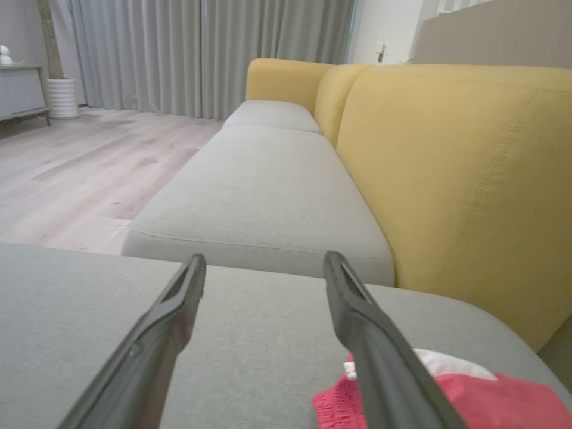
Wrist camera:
Query: Please tell me the depth of pixel (245, 84) as seen from the camera. (in inches)
Result: Pixel (245, 84) sits about 132.7 in away.
Query: What's the distance from my viewpoint to pixel (369, 271) in inches?
Result: About 22.5 in.
Query: please estimate depth for pixel (513, 368)
(in inches)
Result: The camera is 13.3 in from pixel (513, 368).
Query: What's the depth of pixel (385, 49) in this frame in inches?
Result: The depth is 77.8 in.
Query: Depth order question: does pixel (29, 19) come after pixel (343, 227) going away from the camera?
Result: yep
Query: From the camera, how far is pixel (294, 248) in inches?
Result: Close to 22.0 in.
Query: Quick check: how far is pixel (385, 49) from pixel (294, 248) in inches?
Result: My estimate is 74.6 in.
Query: What's the distance between pixel (343, 227) and pixel (245, 84) in inches?
Result: They're about 124.9 in apart.
